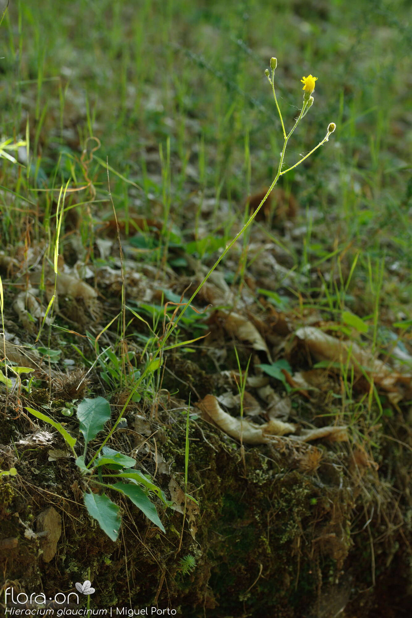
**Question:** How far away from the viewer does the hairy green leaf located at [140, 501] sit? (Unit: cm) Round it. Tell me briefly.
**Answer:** About 60 cm.

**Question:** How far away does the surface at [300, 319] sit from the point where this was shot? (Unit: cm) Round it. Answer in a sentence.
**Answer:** It's about 92 cm away.

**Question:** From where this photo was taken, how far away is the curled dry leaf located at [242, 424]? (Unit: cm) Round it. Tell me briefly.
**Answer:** Estimated at 77 cm.

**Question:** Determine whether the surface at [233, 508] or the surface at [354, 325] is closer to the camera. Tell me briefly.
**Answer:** the surface at [233, 508]

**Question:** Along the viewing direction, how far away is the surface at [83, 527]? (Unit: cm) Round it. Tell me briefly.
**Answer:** 63 cm.

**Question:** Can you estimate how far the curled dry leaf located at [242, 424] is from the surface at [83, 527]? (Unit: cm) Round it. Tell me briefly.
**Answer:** 22 cm or so.

